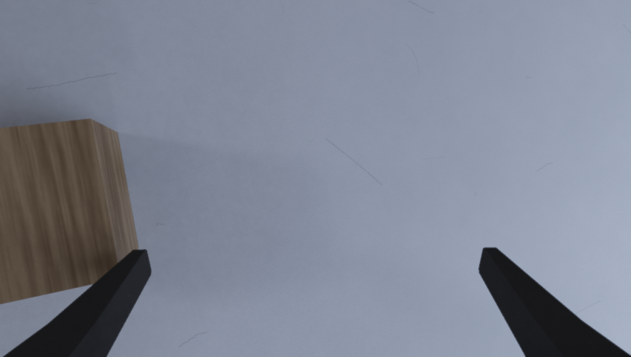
depth at the cube at x=61, y=207 ... 12 centimeters
the spot at x=409, y=181 depth from viewpoint ... 22 centimeters
depth at the spot at x=534, y=253 ... 25 centimeters
the spot at x=615, y=209 distance from lens ... 27 centimeters
the spot at x=419, y=239 z distance from camera ... 22 centimeters
the spot at x=529, y=253 z distance from camera ... 25 centimeters
nearer to lens (the spot at x=136, y=44 / the spot at x=494, y=186) ... The spot at x=136, y=44
